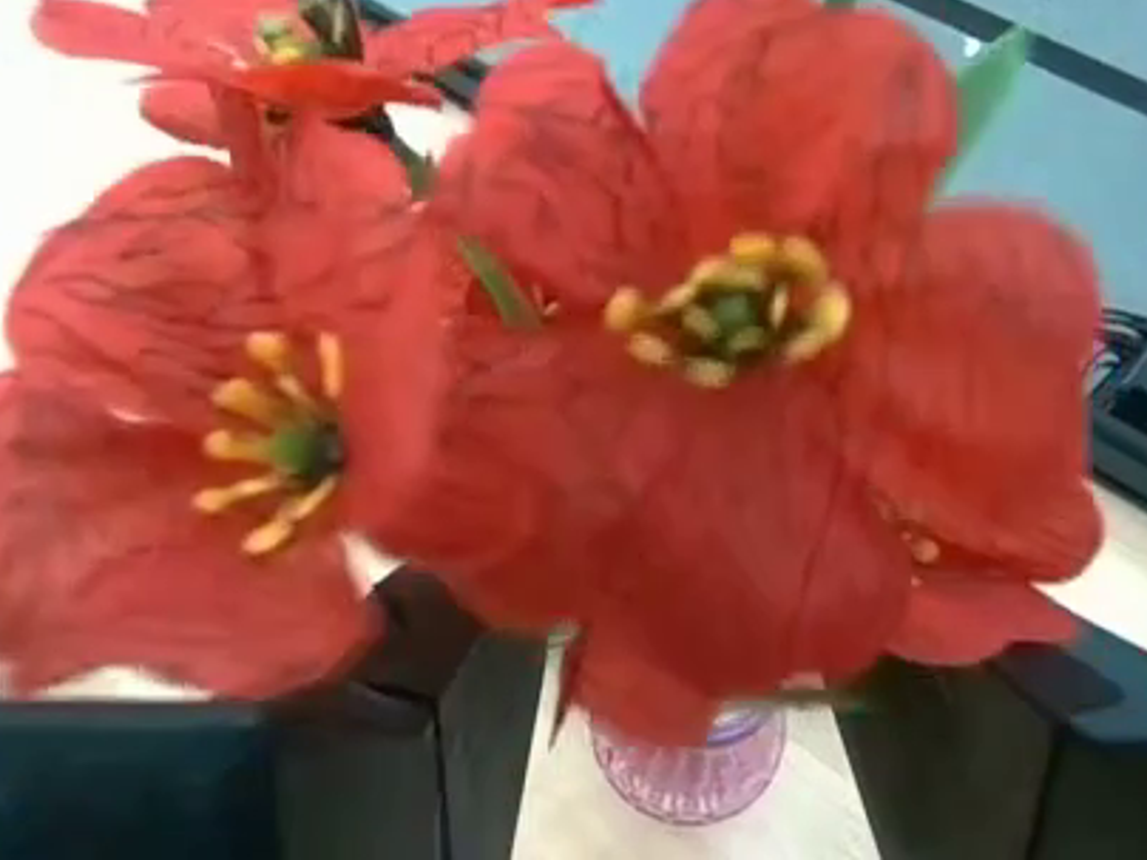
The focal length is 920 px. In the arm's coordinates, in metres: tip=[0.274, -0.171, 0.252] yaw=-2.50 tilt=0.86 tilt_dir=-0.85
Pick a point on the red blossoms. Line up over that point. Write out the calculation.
Red blossoms: pixel (623, 378)
Spot straight below the gripper: (686, 511)
Error right in the image ≈ -0.005 m
Error up in the image ≈ -0.005 m (measured in the arm's xy plane; from this camera angle, the point appears above the landing spot)
Image right, in the arm's axes = (cos(yaw), sin(yaw)) = (cos(-2.50), sin(-2.50)) = (-0.801, -0.598)
Image up, in the arm's axes = (-sin(yaw), cos(yaw)) = (0.598, -0.801)
Move = error right × image right + error up × image up = -0.005 × (-0.801, -0.598) + (-0.005) × (0.598, -0.801) = (0.001, 0.007) m
Target = tip + move = (0.274, -0.171) + (0.001, 0.007) = (0.275, -0.164) m
Distance to move = √(0.001² + 0.007²) = 0.007 m
Lined up before moving (within 0.02 m)? 0.007 < 0.02, so yes
